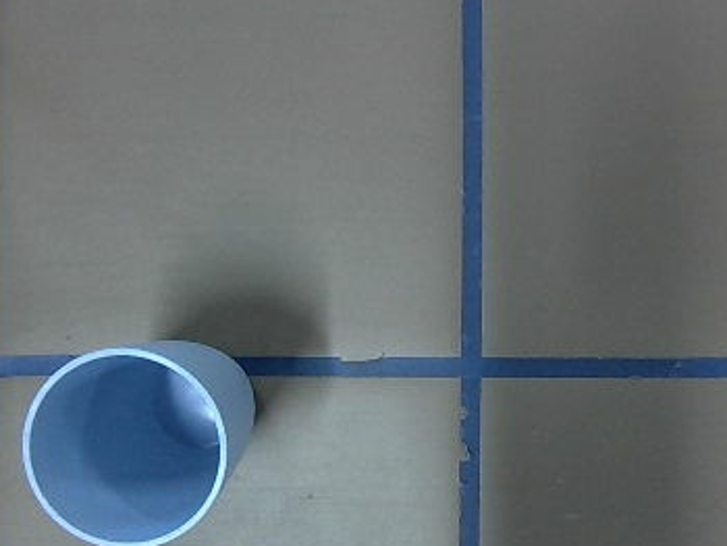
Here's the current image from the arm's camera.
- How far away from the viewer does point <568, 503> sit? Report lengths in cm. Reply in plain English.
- Point <568, 503> appears at a camera distance of 46.8 cm.
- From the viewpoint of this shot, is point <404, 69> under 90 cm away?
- yes
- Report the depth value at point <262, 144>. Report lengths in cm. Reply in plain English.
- Seen from the camera, point <262, 144> lies at a depth of 47.6 cm.
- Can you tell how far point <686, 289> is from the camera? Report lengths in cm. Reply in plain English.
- From the lens, point <686, 289> is about 45.7 cm away.
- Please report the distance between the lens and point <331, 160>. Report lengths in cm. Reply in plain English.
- The depth of point <331, 160> is 47.2 cm.
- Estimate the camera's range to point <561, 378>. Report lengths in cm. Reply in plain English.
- The camera sees point <561, 378> at a depth of 46.6 cm.
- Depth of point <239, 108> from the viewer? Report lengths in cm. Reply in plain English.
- The distance from the camera to point <239, 108> is 47.6 cm.
